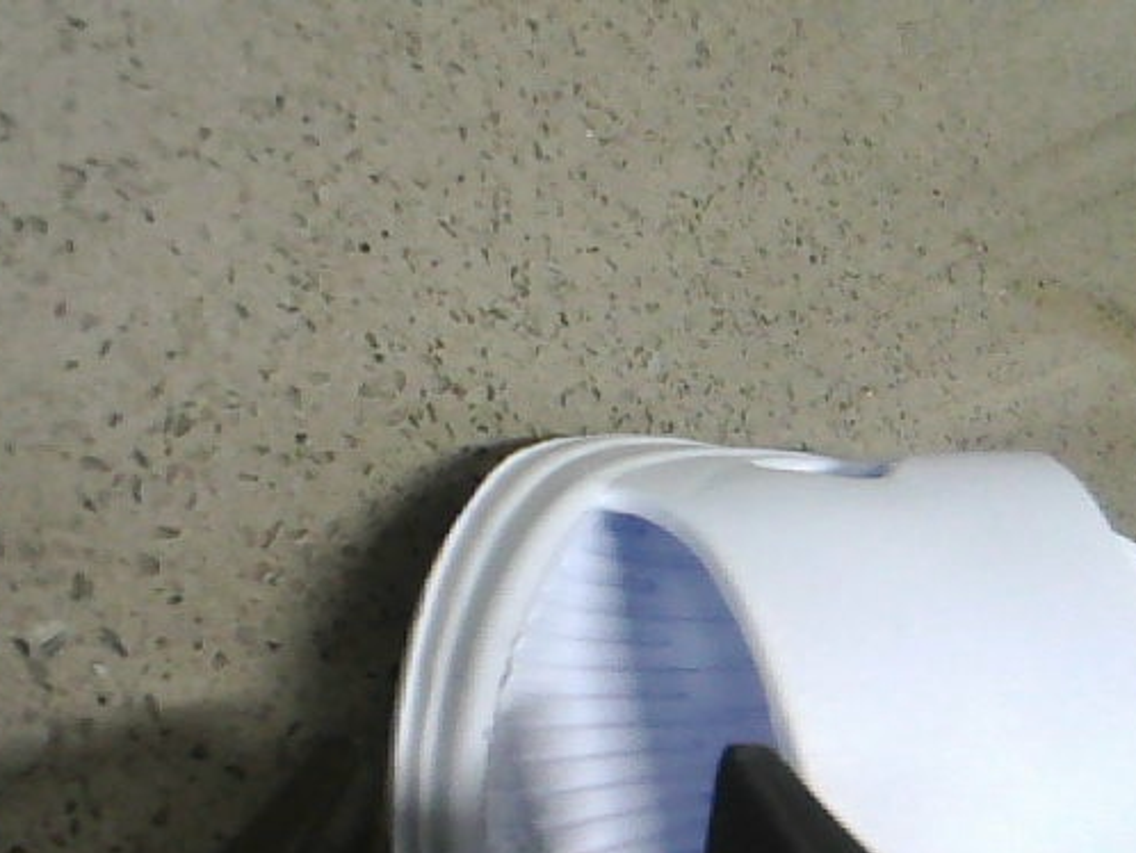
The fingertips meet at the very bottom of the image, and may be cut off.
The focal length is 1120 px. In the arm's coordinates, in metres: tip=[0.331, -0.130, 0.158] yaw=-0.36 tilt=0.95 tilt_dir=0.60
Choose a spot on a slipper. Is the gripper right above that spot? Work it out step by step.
Slipper: at (977, 671)
Where the gripper would land: (476, 828)
Error right in the image ≈ 0.069 m
Error up in the image ≈ 0.025 m
Image right, in the arm's axes = (cos(yaw), sin(yaw)) = (cos(-0.36), sin(-0.36)) = (0.936, -0.352)
Image up, in the arm's axes = (-sin(yaw), cos(yaw)) = (0.352, 0.936)
Move = error right · image right + error up · image up = 0.069 · (0.936, -0.352) + 0.025 · (0.352, 0.936) = (0.073, -0.001) m
Target = tip + move = (0.331, -0.130) + (0.073, -0.001) = (0.404, -0.131) m
Length of the move = √(0.073² + (-0.001)²) = 0.073 m
Lined up (within 0.02 m)? 0.073 ≥ 0.02, so no
